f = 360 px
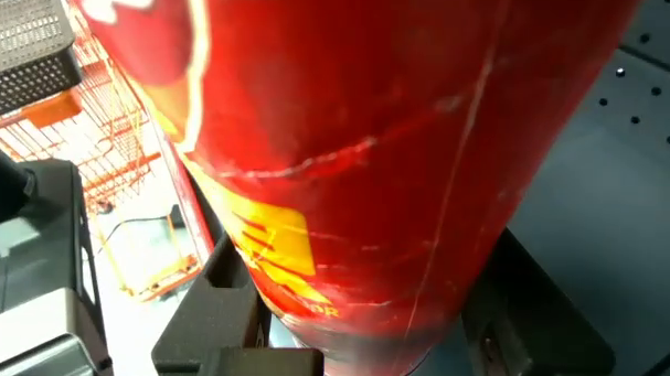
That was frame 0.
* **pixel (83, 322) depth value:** 32.9 cm
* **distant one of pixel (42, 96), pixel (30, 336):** pixel (42, 96)
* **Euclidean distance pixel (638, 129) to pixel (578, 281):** 13.1 cm
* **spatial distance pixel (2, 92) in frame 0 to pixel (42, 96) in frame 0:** 4.8 cm
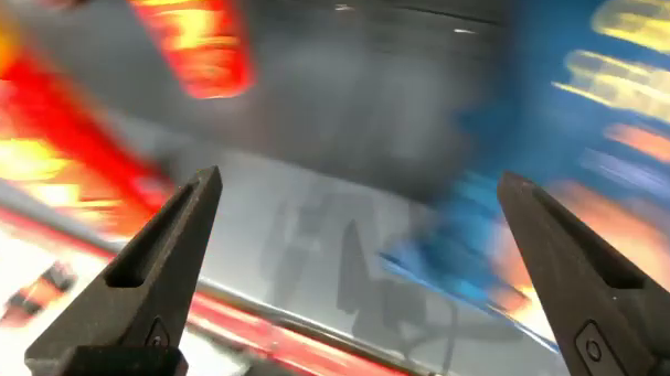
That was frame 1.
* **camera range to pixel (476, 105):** 36.3 cm
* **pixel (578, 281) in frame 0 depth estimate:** 21.8 cm
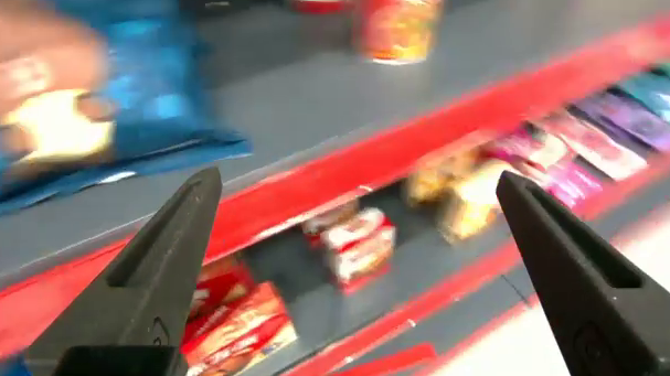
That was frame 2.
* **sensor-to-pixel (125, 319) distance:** 6.7 cm
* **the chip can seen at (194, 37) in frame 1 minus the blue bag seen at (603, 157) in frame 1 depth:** 10.7 cm
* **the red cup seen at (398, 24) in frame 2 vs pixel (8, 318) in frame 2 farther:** the red cup seen at (398, 24) in frame 2
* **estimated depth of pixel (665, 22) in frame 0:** 22.7 cm
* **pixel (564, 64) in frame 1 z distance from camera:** 22.0 cm
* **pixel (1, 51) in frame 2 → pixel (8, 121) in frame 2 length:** 3.9 cm
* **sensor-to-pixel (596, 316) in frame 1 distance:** 7.7 cm
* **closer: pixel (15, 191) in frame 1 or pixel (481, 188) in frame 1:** pixel (481, 188) in frame 1
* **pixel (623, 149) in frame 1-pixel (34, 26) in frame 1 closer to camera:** pixel (623, 149) in frame 1
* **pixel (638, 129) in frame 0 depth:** 26.1 cm
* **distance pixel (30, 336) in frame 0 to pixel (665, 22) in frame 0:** 54.3 cm
